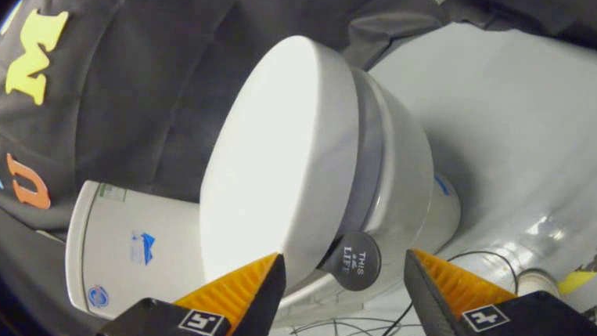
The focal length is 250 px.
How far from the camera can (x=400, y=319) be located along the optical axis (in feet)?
1.373

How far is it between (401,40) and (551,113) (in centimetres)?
57.7

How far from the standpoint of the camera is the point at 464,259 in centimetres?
34.8

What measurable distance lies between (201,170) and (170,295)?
76.1 cm

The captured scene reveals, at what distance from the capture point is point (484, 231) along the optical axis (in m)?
0.337

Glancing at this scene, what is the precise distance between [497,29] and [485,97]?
0.763ft

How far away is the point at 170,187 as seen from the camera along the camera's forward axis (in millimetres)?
1058

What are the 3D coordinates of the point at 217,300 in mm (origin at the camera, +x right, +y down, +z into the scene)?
(-39, 66, 92)

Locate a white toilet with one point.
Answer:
(401, 184)

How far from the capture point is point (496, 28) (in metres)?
0.371

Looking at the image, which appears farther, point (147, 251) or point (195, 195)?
point (195, 195)

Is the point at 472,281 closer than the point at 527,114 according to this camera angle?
Yes

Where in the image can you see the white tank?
[127, 254]

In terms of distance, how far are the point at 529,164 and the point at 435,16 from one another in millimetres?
598

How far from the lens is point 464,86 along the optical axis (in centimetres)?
45.4

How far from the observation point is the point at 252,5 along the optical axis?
65.2 centimetres

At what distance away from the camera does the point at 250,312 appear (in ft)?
0.291

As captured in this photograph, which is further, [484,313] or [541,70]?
[541,70]

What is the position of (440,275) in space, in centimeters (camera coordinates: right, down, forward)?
(6.5, 6.2, 9.7)
